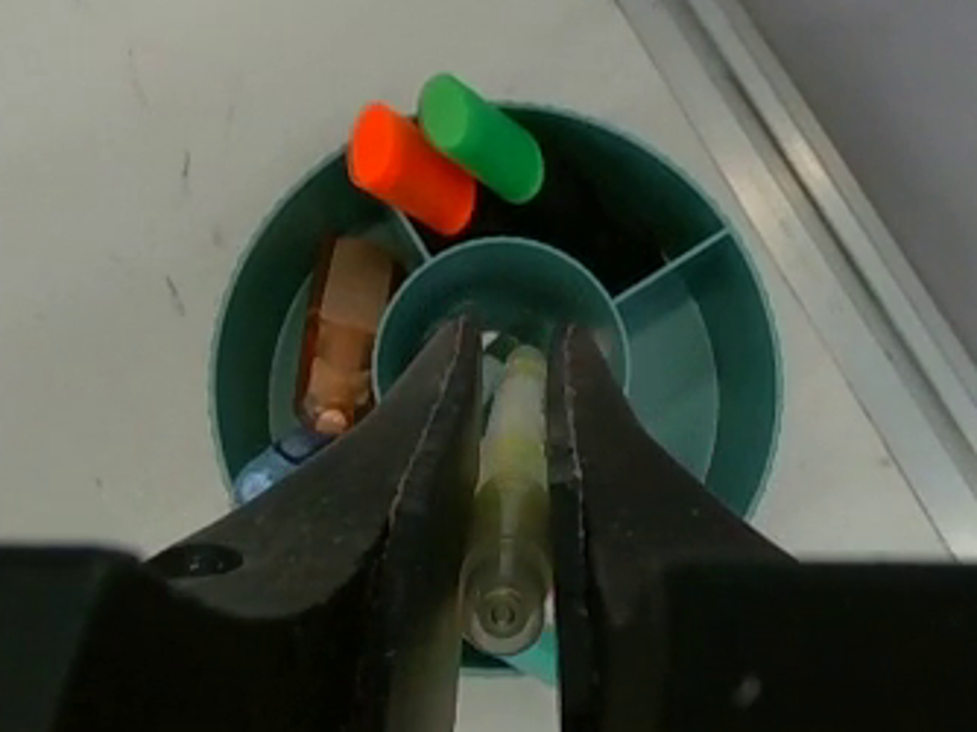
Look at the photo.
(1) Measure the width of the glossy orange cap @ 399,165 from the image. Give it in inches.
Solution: 0.7 in
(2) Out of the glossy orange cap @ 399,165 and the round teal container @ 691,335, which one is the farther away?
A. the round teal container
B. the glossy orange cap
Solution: A
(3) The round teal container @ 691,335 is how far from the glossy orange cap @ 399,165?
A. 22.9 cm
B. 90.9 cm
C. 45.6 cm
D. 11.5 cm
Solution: D
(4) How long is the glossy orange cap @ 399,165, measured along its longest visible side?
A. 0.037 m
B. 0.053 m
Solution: A
